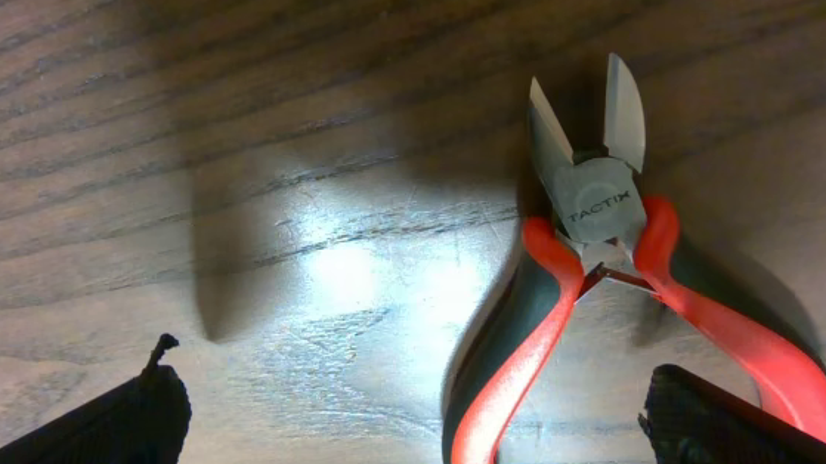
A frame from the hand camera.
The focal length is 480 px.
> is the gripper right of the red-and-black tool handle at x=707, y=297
No
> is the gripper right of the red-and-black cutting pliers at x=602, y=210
No
